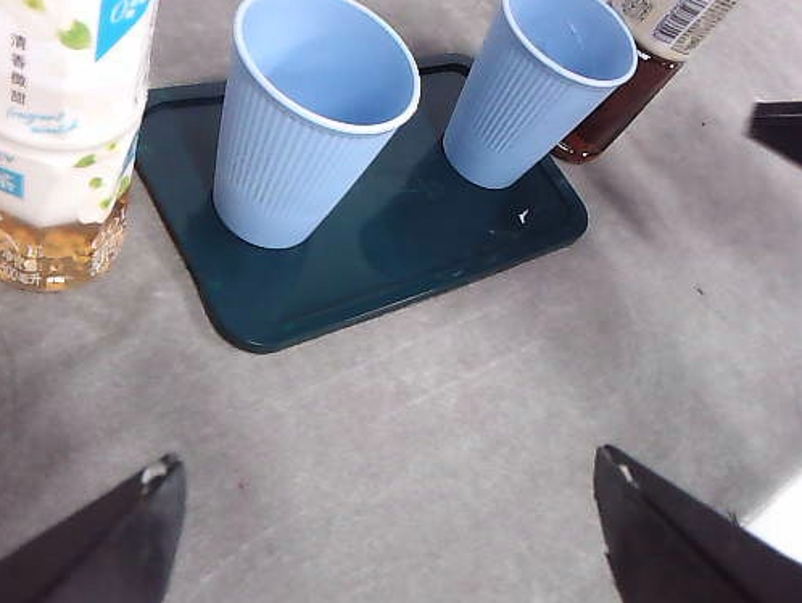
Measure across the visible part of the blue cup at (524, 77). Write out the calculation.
Real size ≈ 7.1 cm
Edges: (486, 36), (571, 129)
Apparent size = √((571 − 486)² + (129 − 36)²) = 126 px
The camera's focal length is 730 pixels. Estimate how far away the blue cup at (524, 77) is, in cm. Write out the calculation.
Distance from the camera = focal length × real size ÷ apparent size = 730 × 7.1 ÷ 126 = 41.1 cm
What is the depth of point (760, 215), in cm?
59.2
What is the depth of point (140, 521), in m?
0.10
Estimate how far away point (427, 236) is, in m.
0.43
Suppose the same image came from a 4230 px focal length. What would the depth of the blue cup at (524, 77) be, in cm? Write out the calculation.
Distance from the camera = focal length × real size ÷ apparent size = 4230 × 7.1 ÷ 126 = 238.4 cm
